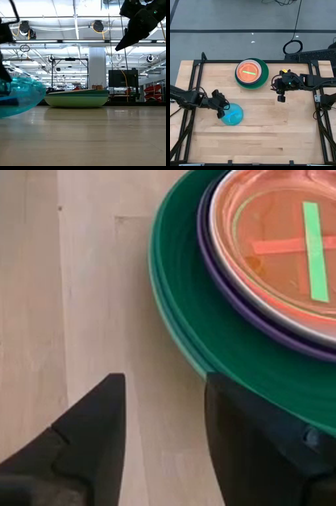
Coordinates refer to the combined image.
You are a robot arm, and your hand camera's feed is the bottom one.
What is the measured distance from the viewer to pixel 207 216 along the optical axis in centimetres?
31.1

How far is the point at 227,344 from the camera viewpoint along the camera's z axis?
280 millimetres

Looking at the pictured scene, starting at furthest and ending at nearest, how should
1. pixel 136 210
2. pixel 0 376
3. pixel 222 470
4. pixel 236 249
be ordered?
pixel 136 210
pixel 236 249
pixel 0 376
pixel 222 470

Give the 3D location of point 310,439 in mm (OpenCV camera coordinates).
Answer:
(23, 16, 74)

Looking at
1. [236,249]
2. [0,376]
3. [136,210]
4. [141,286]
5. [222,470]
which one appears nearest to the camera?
[222,470]

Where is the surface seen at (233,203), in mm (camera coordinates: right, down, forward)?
(49, -102, 326)

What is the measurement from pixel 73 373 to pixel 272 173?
0.225m

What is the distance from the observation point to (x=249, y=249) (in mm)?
311

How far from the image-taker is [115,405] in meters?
0.086

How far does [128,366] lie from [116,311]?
0.045m

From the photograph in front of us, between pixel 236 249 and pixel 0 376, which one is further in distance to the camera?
pixel 236 249

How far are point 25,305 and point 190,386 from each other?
133mm

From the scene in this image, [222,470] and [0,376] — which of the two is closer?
[222,470]

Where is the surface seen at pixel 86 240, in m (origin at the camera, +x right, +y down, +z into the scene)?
(-0.067, -0.080, 0.341)

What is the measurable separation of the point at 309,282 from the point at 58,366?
7.28 inches

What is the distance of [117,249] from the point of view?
1.133ft

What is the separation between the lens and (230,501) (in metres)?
0.090

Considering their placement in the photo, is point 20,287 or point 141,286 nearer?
point 20,287

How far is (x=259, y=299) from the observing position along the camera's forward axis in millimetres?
277

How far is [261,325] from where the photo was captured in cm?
27.8

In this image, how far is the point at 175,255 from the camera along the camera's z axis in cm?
30.2

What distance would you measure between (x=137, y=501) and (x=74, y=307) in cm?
14.0
